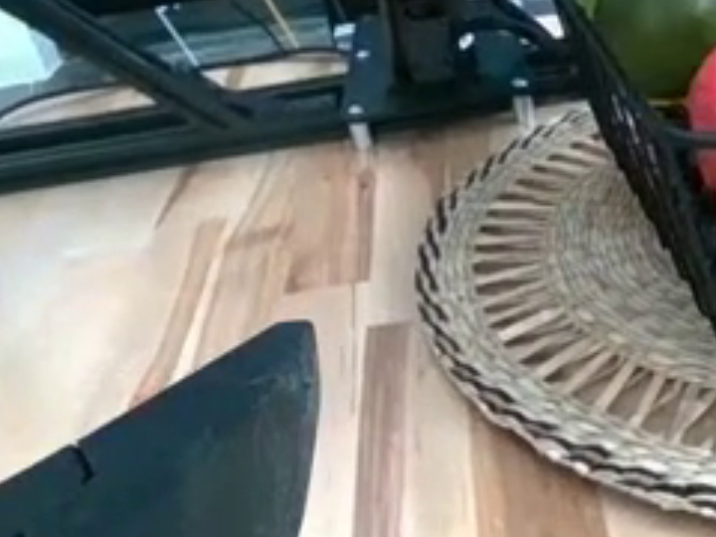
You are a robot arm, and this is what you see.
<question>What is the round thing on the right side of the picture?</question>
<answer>A woven placemat</answer>
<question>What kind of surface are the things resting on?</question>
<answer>A light wooden tabletop</answer>
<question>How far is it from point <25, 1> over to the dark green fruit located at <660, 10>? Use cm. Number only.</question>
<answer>41.0</answer>
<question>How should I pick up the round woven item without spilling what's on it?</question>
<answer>Lift the black basket off first</answer>
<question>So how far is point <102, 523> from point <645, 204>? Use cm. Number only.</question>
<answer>42.2</answer>
